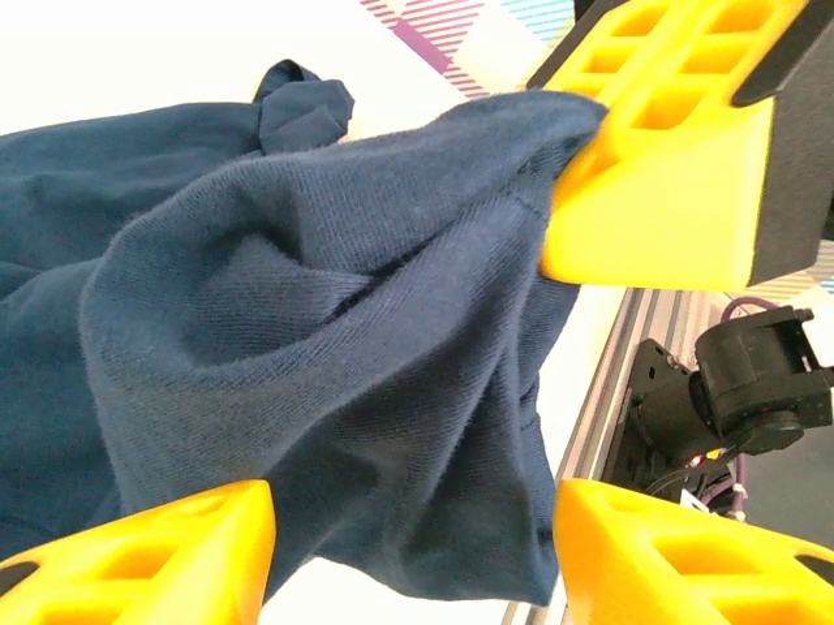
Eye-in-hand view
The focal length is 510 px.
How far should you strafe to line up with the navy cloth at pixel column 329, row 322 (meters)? 0.013 m to the left, roughly.
